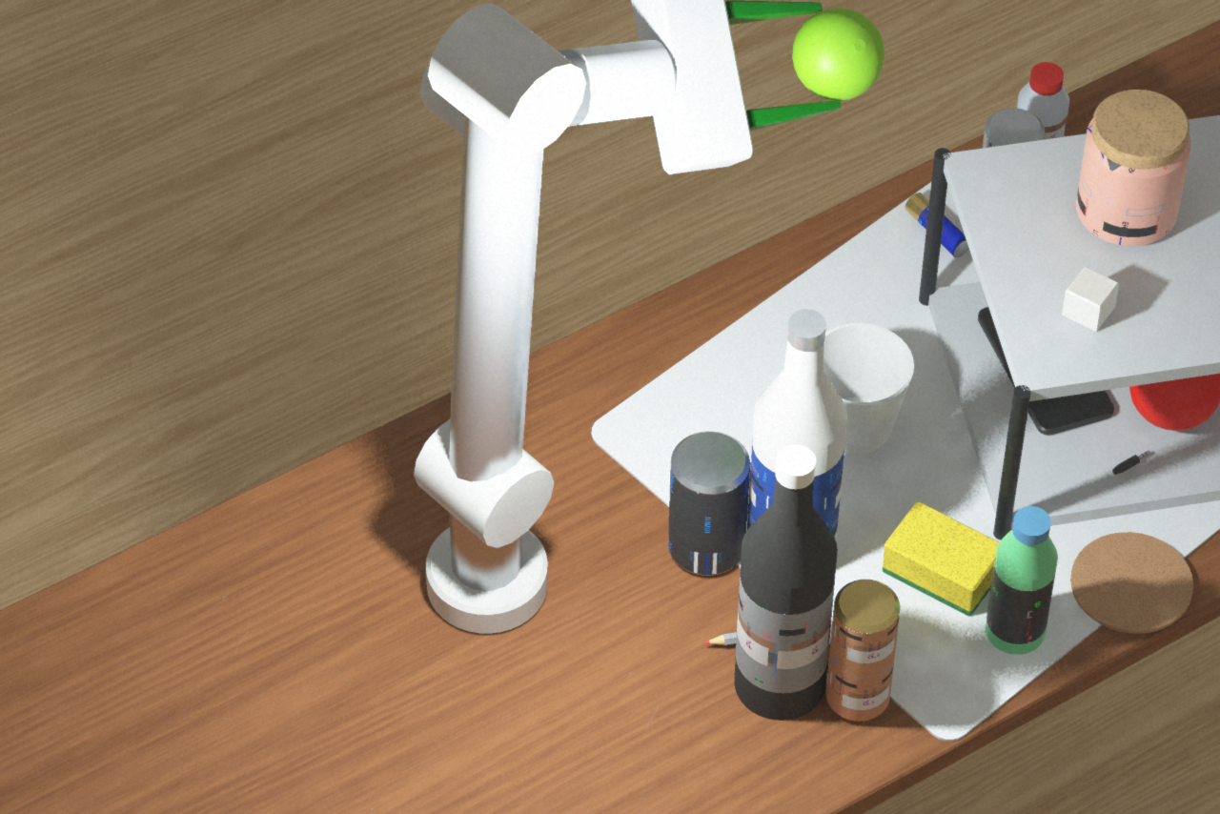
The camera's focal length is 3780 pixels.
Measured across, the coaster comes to 0.1 m.
